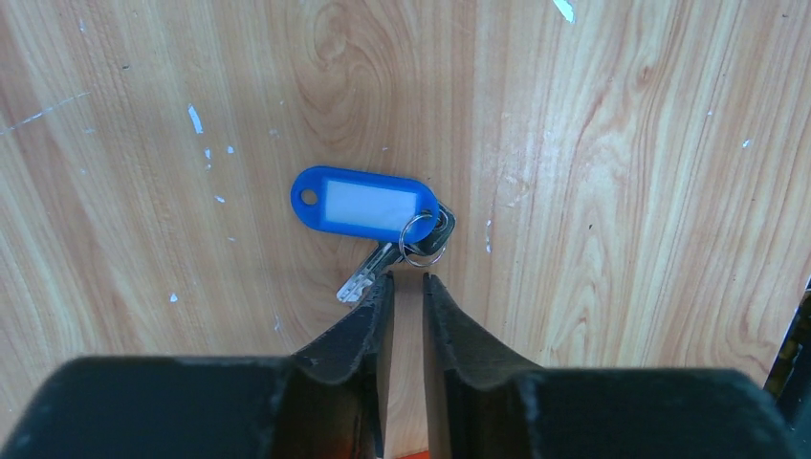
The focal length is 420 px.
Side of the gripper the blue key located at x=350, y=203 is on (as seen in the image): left
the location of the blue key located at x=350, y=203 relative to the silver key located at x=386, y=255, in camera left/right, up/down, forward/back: 1.1 centimeters left, 1.7 centimeters up and 1.3 centimeters back
